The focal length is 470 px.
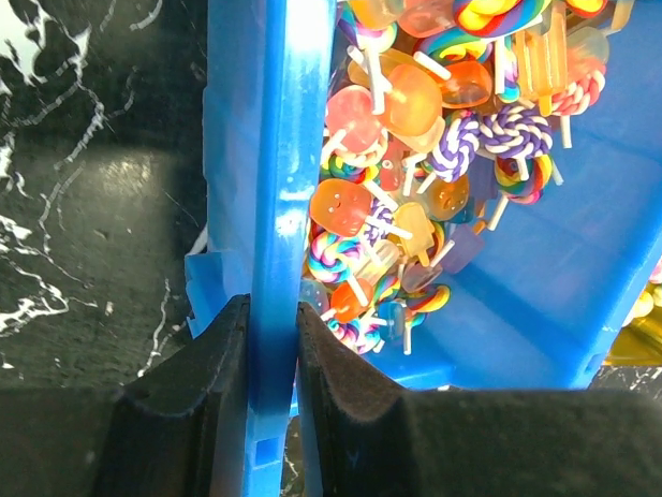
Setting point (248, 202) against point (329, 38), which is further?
point (248, 202)

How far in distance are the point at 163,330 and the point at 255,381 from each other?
0.136 metres

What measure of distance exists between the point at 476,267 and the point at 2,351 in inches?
9.24

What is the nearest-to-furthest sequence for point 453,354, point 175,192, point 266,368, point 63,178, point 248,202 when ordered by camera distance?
point 266,368
point 248,202
point 63,178
point 175,192
point 453,354

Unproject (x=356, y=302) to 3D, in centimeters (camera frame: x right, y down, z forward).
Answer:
(1.1, 2.5, 21.8)

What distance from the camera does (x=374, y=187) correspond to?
181mm

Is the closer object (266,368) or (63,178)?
(266,368)

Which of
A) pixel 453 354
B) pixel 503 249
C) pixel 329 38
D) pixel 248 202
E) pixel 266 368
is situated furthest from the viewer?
pixel 453 354

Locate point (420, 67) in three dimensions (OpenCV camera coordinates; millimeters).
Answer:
(28, -59, 155)

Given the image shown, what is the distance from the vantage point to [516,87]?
0.170 metres

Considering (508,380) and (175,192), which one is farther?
(508,380)

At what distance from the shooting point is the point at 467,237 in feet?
0.778

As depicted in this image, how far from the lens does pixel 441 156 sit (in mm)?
183

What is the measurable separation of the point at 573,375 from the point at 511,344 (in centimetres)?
3.2

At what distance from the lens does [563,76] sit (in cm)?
17.1

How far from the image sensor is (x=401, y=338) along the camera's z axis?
259mm

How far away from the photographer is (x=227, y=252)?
6.92 inches

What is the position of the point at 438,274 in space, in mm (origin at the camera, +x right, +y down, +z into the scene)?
(55, 14, 250)

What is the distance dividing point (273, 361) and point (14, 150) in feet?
0.441

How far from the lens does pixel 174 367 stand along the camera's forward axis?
0.086m

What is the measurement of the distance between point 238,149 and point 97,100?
7.0 cm

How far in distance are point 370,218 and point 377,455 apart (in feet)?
0.493

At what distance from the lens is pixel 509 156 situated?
0.602ft
